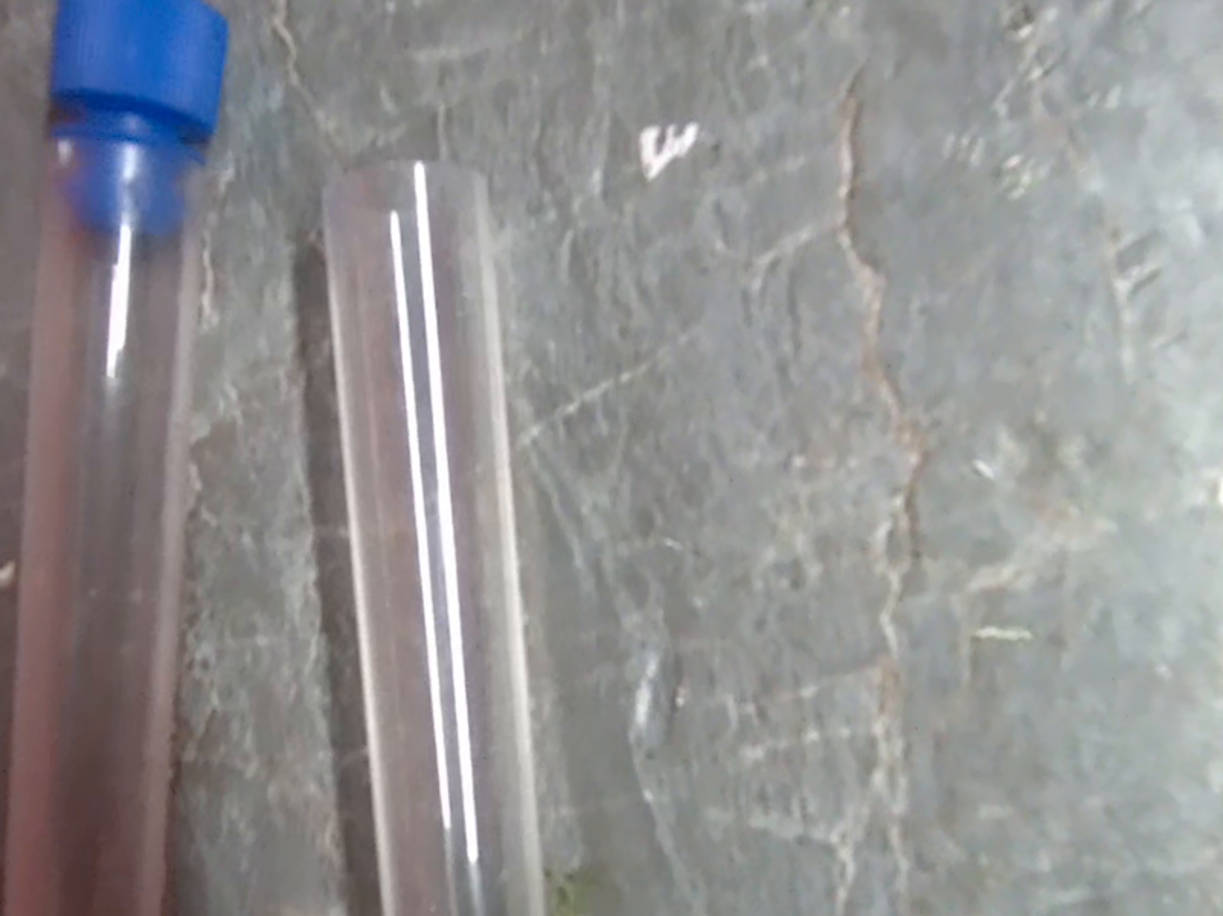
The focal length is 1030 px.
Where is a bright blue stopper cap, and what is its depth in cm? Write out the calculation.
Pixel: (136, 37)
Opposite edges: (54, 32), (223, 73)
Size in the image = sqrt((223 - 54)^2 + (73 - 32)^2) = 174 px
Actual size ≈ 1.5 cm
Distance from the camera = focal length * actual size / size in the image = 1030 * 1.5 / 174 = 8.9 cm
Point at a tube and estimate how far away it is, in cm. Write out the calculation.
Pixel: (410, 272)
Opposite edges: (373, 793), (534, 780)
Size in the image = sqrt((534 - 373)^2 + (793 - 780)^2) = 162 px
Actual size ≈ 1.6 cm
Distance from the camera = focal length * actual size / size in the image = 1030 * 1.6 / 162 = 10.2 cm
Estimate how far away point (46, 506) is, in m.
0.109
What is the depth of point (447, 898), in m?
0.098
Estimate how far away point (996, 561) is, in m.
0.091
